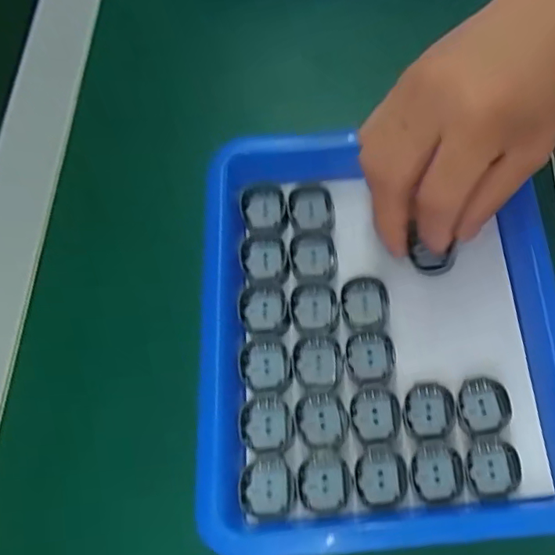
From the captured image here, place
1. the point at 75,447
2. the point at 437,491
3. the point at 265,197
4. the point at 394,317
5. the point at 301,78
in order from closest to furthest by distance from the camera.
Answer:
the point at 437,491
the point at 394,317
the point at 265,197
the point at 301,78
the point at 75,447

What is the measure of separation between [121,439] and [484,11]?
492mm

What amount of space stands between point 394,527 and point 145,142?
39.8 cm

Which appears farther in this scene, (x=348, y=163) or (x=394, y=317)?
(x=348, y=163)

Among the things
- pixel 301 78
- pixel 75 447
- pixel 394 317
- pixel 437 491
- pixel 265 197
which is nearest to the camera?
pixel 437 491

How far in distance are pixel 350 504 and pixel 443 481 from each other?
0.044 meters

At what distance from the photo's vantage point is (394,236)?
10.92 inches

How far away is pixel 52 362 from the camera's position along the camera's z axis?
555mm

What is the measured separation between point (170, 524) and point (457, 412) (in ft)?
1.323

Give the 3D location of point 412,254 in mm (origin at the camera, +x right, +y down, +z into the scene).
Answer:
(73, -12, 288)

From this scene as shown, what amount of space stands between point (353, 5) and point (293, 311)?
0.268 meters

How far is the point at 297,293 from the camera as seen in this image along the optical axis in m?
0.288

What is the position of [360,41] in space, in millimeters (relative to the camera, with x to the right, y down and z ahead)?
(70, -188, 463)

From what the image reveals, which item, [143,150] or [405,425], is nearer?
[405,425]

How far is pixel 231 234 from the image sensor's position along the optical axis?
0.319 metres

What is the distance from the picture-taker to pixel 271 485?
0.800ft

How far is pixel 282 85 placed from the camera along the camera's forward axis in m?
0.485

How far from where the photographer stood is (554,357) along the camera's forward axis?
25.3cm

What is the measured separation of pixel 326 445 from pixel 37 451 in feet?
1.211

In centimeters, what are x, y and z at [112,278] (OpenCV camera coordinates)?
(-15.3, 0.4, 56.8)

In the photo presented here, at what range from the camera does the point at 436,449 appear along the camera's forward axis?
24.1 centimetres

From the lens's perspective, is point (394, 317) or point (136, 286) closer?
point (394, 317)

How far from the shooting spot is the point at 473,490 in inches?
9.04
